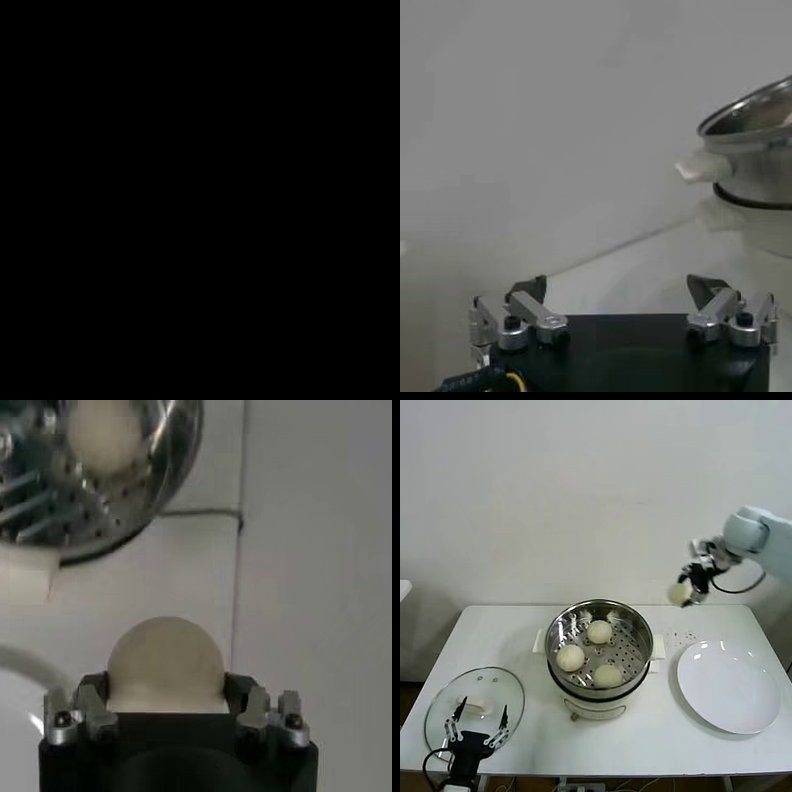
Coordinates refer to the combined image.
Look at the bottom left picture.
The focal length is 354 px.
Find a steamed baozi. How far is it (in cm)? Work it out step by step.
Location: (166, 665)
Edges: (108, 664), (223, 664)
Size in pixels = 223 − 108 = 115 px
Real size ≈ 7.4 cm
Distance from the camera = focal length × real size ÷ size in pixels = 354 × 7.4 ÷ 115 = 22.8 cm
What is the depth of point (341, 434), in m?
0.689
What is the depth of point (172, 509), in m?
0.552
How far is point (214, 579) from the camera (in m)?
0.559
